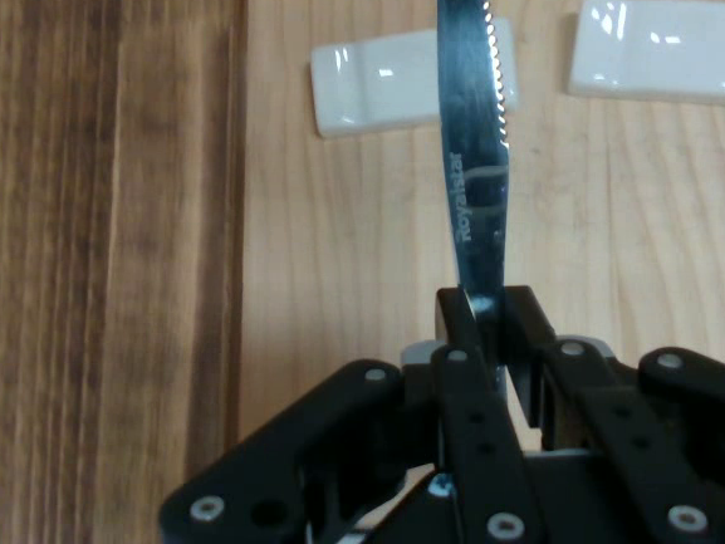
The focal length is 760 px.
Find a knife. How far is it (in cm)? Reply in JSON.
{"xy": [469, 65], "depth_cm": 18.0}
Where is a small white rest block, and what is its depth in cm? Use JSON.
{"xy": [692, 50], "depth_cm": 35.1}
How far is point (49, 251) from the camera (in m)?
0.297
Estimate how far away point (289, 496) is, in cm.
10.8
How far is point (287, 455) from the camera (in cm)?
11.8
